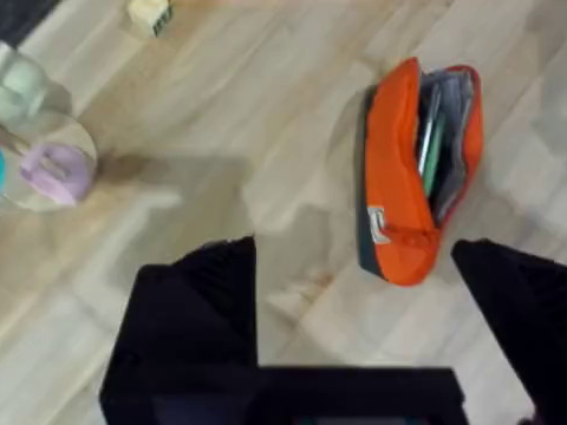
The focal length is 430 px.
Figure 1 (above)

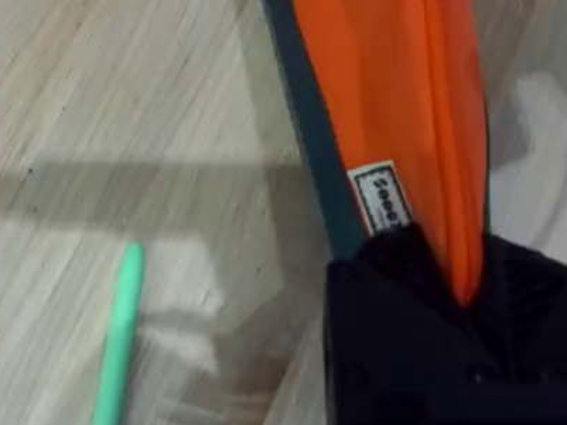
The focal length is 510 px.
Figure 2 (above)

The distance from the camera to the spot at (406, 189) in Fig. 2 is 17.5 cm.
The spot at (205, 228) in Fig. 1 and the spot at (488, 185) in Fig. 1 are 33.3 cm apart.
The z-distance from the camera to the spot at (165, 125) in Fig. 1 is 44.4 cm.
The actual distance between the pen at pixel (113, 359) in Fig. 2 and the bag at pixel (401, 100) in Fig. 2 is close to 15.5 cm.
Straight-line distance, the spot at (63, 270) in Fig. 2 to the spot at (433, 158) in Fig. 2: 15.7 cm.
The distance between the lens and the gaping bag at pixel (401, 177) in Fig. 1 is 41.2 cm.
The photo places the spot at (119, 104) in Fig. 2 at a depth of 23.0 cm.
